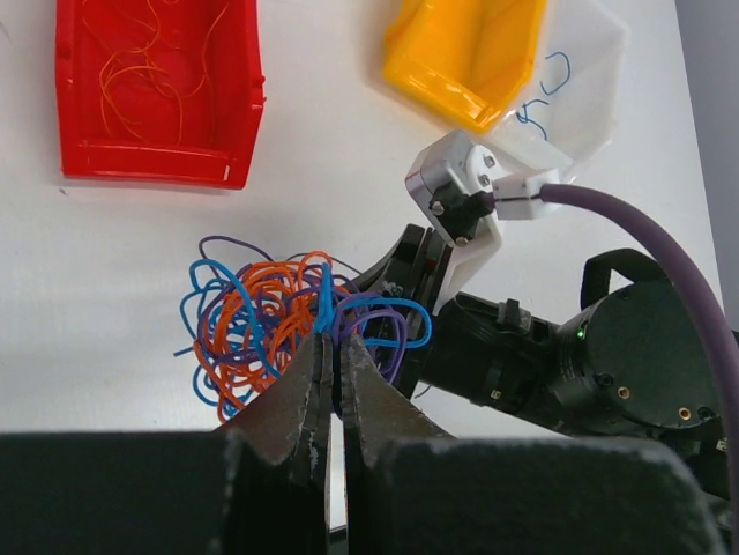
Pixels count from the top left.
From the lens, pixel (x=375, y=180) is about 18.1 inches away.
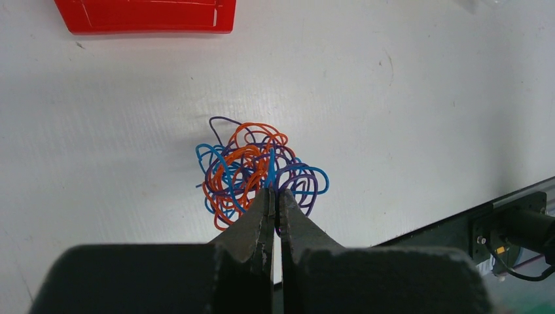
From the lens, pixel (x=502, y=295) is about 20.5 inches away.
